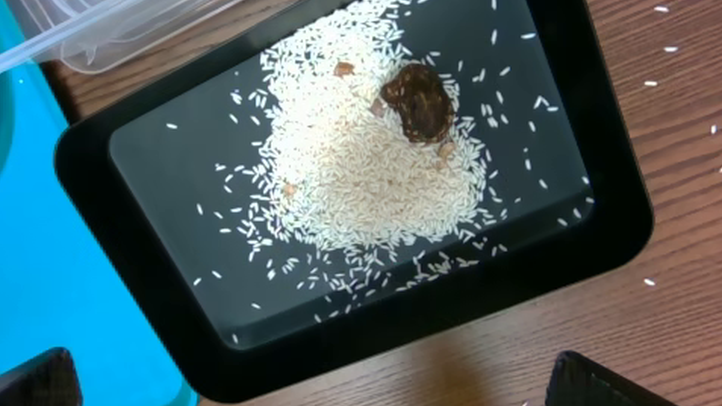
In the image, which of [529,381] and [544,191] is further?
[529,381]

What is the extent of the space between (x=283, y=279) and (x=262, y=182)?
2.55 inches

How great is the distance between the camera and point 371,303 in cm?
31.4

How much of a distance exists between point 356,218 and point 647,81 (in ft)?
0.566

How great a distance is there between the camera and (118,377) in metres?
0.332

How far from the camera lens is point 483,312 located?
288mm

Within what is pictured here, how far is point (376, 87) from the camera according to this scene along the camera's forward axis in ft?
0.884

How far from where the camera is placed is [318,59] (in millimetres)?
266

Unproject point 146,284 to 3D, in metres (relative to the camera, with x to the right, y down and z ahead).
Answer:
(-0.130, 0.049, 0.285)

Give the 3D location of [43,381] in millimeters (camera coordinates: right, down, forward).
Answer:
(-54, 31, 79)

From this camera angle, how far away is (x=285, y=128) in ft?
0.910

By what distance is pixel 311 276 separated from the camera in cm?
30.8

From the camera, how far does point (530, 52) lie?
268mm

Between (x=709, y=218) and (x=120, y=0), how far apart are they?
0.323 m

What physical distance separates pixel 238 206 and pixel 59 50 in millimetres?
132

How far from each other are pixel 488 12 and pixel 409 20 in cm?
4.0

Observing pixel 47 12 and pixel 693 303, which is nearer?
pixel 47 12

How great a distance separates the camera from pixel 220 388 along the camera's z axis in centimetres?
30.0

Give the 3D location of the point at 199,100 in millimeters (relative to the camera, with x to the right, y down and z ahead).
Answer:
(-93, -58, 272)

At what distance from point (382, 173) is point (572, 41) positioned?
0.381ft
